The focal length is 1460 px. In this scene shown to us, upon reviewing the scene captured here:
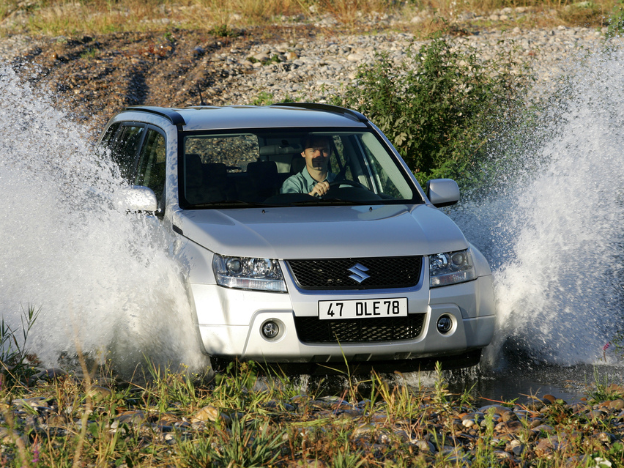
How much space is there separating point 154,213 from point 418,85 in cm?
1075

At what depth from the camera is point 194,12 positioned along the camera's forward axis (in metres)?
38.7

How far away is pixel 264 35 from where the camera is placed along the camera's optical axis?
34695 millimetres

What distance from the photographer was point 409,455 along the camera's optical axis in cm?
608

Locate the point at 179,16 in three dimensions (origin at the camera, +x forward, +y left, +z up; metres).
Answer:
(38.36, 3.47, 5.71)

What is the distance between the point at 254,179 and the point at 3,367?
2.95 m

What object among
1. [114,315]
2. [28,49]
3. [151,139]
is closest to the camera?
[114,315]

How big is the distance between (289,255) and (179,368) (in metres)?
0.98

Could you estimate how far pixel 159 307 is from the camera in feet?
29.0

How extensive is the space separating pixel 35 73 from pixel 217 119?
19.1m

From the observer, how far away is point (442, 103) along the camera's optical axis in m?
19.7

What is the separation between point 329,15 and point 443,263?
30.3m

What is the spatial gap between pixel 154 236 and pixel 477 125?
33.5 ft

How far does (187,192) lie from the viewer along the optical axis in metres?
9.82

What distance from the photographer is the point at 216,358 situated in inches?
321

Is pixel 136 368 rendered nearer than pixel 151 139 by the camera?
Yes

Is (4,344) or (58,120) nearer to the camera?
(4,344)

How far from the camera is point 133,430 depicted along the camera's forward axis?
21.0ft

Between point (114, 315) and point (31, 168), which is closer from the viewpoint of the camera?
point (114, 315)

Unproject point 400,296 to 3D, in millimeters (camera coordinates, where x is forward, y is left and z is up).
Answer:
(8139, -496, -351)

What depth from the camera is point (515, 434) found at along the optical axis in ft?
22.4

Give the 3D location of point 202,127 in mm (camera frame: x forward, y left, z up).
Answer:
(10425, 781, 758)

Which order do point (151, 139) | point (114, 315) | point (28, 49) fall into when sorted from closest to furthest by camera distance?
point (114, 315)
point (151, 139)
point (28, 49)
